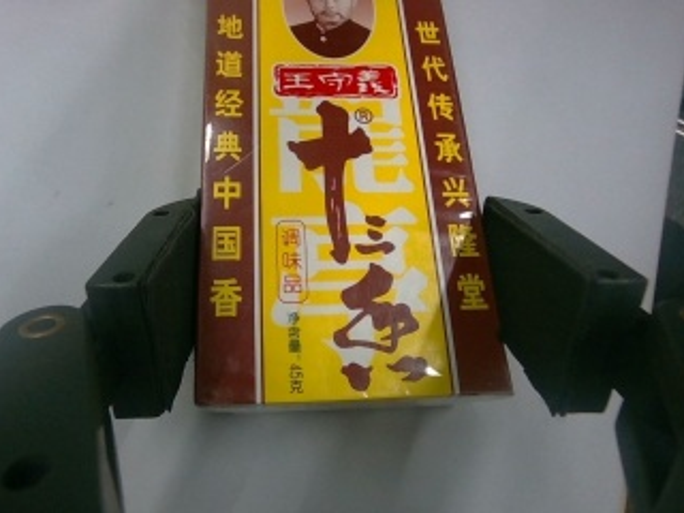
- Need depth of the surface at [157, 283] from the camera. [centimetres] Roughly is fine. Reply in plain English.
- From where the picture was taken, the surface at [157, 283] is about 7cm away.
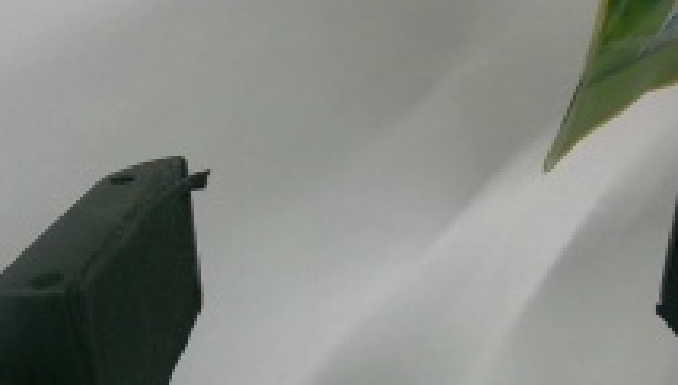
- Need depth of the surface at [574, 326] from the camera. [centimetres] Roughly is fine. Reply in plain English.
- From where the picture was taken, the surface at [574, 326] is about 16cm away.
